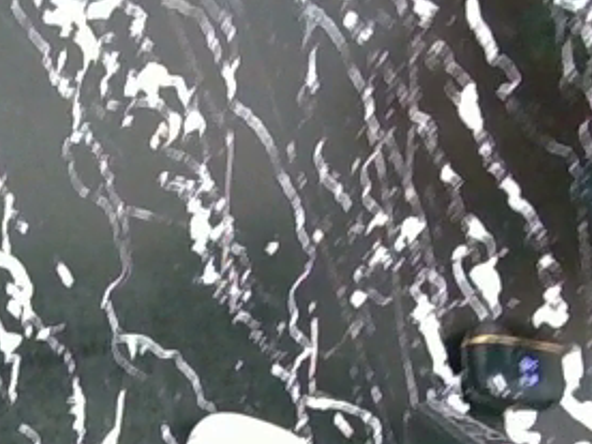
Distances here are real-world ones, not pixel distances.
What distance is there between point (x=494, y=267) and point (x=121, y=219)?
20 centimeters

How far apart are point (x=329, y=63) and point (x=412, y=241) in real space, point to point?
11 centimeters

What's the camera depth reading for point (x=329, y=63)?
48 centimeters

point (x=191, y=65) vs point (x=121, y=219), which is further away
point (x=191, y=65)

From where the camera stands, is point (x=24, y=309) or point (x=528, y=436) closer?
point (x=24, y=309)

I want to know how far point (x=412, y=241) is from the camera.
44 centimeters

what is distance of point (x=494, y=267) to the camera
46 centimeters

